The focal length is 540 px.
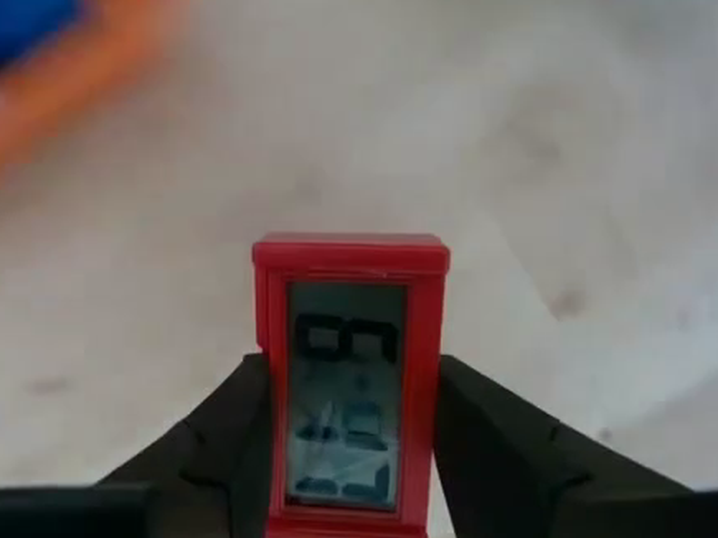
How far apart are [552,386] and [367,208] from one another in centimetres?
9.0

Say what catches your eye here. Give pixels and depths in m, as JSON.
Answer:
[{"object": "red block", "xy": [349, 390], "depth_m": 0.104}]

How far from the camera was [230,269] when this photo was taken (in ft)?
0.58

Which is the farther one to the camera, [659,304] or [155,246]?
[659,304]

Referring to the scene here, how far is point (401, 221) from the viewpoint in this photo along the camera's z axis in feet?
0.59

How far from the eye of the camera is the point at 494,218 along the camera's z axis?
0.605 ft

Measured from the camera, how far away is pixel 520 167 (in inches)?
7.22

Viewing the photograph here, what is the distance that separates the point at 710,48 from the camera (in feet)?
0.61

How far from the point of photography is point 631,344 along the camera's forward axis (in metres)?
0.20

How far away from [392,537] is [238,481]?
0.05 metres

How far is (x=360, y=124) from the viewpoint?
6.92 inches

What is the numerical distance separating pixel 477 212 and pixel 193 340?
10.5cm

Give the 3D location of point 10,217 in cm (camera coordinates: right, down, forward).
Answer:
(-11.5, -1.7, 16.5)

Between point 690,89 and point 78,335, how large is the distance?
0.22 meters

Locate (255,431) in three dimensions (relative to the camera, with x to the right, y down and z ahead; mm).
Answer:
(-15, 23, 75)

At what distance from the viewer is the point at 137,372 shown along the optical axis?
177 millimetres

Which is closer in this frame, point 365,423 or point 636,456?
point 365,423
